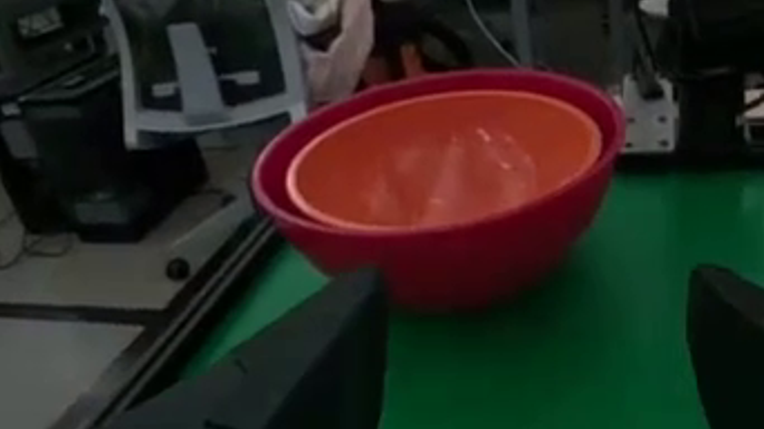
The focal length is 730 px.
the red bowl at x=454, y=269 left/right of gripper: Left.
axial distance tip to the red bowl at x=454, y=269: 281 mm.
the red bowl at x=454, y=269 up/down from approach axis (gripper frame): 139 mm down.
